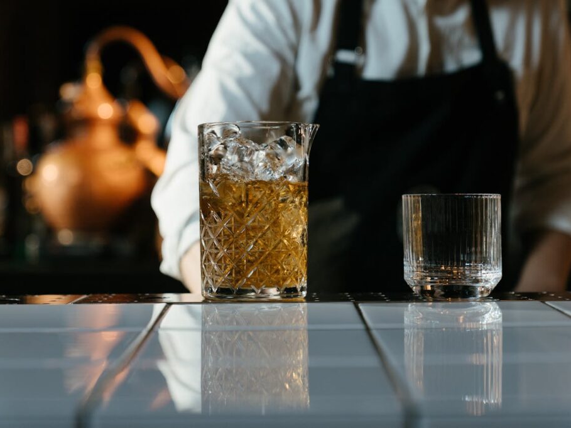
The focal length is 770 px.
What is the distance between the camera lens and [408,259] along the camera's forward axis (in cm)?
71

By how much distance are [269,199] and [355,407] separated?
359 millimetres

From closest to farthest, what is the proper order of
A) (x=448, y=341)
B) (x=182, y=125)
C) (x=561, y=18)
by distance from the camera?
(x=448, y=341), (x=182, y=125), (x=561, y=18)

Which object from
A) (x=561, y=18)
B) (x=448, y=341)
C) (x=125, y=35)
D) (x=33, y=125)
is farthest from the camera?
(x=33, y=125)

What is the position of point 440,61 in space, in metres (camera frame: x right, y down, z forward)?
(0.28, -0.27, 1.39)

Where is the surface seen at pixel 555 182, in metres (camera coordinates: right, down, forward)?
(0.52, -0.06, 1.50)

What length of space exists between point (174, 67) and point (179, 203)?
1.58 meters

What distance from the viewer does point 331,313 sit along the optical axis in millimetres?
589

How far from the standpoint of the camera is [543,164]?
4.96 ft

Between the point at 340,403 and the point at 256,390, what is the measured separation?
45mm

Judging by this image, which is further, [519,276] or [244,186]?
[519,276]

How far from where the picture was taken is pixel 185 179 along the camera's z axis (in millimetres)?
1142

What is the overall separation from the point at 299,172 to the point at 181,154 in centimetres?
51

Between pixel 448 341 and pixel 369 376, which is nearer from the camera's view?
pixel 369 376

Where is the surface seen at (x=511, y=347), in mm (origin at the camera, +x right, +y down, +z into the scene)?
(133, 79, 456)

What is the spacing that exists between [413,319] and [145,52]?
6.46 feet

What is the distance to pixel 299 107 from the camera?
1386 mm

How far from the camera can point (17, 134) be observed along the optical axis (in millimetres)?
2525

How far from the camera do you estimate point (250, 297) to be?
668mm

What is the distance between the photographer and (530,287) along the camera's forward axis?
54.6 inches

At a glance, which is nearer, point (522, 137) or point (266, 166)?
point (266, 166)

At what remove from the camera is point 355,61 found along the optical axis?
4.42 ft

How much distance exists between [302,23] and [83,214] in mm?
1069
